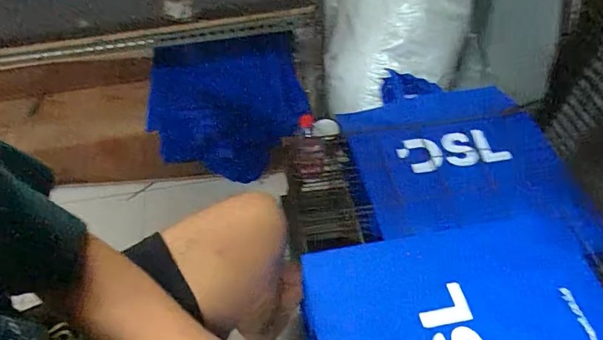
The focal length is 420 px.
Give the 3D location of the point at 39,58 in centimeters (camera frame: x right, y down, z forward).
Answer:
(-74.7, -31.9, 119.4)

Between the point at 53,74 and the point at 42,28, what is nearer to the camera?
the point at 42,28

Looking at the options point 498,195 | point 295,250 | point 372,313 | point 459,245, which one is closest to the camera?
point 372,313

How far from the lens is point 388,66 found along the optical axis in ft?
4.012

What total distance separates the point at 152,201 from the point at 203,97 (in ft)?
1.320

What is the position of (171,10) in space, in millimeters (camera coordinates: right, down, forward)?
(-355, -435, 1145)

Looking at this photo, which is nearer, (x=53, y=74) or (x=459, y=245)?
(x=459, y=245)

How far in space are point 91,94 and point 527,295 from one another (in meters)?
1.401

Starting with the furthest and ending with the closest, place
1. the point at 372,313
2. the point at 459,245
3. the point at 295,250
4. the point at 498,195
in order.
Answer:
the point at 295,250 → the point at 498,195 → the point at 459,245 → the point at 372,313

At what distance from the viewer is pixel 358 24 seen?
4.162 ft

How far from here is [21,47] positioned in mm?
1173

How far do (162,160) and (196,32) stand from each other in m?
0.425

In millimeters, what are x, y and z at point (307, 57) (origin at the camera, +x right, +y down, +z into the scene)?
(23, -408, 1516)

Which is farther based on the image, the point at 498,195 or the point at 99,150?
the point at 99,150

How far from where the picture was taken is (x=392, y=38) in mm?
1214

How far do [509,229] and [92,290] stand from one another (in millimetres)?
731

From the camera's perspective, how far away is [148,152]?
4.410ft

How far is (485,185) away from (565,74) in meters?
0.308

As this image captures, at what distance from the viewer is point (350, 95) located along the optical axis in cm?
138.1

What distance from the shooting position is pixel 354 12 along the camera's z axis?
1262mm

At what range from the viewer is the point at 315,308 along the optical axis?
0.724 m

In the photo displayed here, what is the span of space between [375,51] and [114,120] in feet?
2.831

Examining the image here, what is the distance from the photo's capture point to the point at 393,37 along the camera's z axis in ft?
3.982
